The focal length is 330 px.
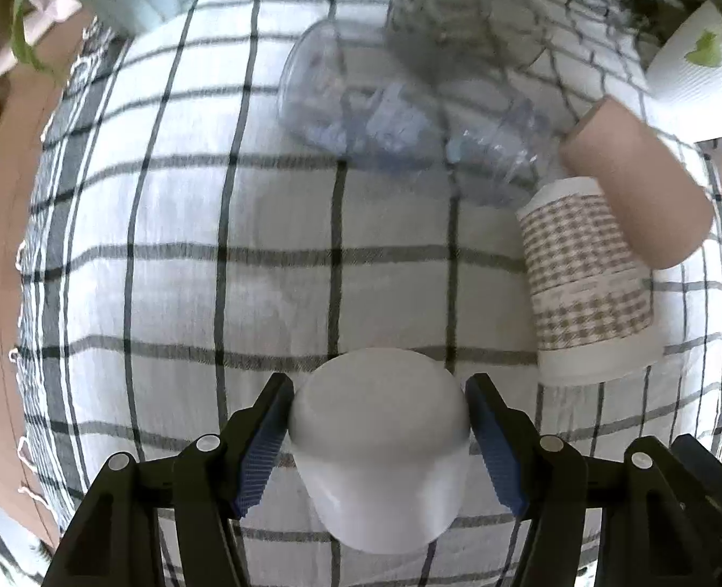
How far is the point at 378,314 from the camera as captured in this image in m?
0.17

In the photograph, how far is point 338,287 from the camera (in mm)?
166

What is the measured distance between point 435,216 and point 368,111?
0.07 meters

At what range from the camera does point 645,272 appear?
0.18 metres

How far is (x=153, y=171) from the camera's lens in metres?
0.16

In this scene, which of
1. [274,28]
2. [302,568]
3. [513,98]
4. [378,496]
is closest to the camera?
[378,496]

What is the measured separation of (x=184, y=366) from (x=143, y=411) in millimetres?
43

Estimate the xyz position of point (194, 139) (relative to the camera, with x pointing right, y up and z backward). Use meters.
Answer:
(-0.101, 0.092, -0.165)

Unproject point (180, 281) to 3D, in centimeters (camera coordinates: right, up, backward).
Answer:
(-9.7, 0.7, -15.9)

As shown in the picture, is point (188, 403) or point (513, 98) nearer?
point (513, 98)

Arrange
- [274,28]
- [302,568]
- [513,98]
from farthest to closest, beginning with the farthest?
[274,28] > [302,568] > [513,98]

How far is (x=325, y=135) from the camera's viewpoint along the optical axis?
0.426 feet

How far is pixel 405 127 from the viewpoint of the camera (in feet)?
0.38

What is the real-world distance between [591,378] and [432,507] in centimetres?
8.5

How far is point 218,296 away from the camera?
161mm

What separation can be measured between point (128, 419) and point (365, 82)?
0.21 metres

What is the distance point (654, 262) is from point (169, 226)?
0.30 meters

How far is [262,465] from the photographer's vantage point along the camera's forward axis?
0.265 ft

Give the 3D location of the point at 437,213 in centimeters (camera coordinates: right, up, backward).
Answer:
(4.1, 4.4, -17.2)

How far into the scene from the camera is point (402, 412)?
0.10 metres

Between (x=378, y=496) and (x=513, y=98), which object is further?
(x=513, y=98)

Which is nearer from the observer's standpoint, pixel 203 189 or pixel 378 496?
pixel 378 496

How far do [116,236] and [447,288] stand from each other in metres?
0.20
